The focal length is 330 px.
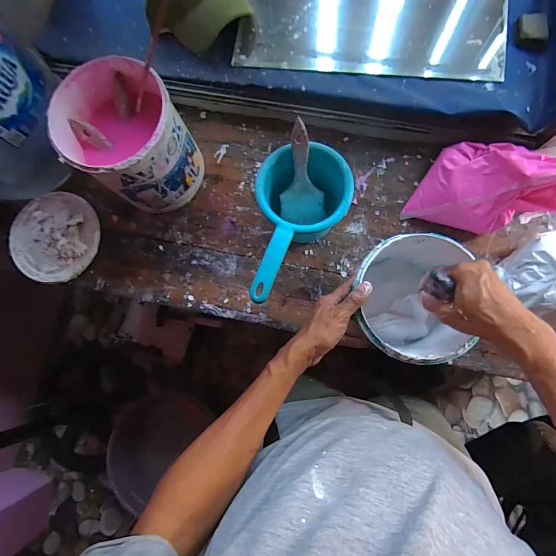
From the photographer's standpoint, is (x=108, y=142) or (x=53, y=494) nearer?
(x=108, y=142)

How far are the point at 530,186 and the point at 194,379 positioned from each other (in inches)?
48.90

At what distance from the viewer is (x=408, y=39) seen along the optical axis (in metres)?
1.010

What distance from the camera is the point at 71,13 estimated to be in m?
0.715

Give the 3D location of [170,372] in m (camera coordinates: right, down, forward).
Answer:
(-0.444, 0.390, 1.351)

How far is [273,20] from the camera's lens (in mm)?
648

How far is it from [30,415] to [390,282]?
1.437 metres

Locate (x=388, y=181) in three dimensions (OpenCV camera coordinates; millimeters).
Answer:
(210, -183, 620)

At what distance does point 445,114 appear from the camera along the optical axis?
55.6cm

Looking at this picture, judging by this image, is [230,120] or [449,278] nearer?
[449,278]

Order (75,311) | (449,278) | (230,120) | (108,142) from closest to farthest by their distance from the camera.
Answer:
(449,278) < (108,142) < (230,120) < (75,311)

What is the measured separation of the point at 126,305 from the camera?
4.567ft

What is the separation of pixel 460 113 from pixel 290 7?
39.7 cm

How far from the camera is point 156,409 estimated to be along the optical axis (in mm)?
1298

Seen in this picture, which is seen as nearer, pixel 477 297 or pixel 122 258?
pixel 477 297

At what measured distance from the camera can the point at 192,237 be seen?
64.3 centimetres

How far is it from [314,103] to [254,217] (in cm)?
23.5

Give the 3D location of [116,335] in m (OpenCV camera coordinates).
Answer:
(-0.689, 0.243, 1.389)

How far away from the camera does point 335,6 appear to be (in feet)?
3.087

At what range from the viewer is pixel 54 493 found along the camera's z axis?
131.2 centimetres

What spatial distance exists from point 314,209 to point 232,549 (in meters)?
0.487

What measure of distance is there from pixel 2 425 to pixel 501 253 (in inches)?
60.34

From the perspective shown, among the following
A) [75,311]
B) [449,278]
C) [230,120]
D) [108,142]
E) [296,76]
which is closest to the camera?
[449,278]
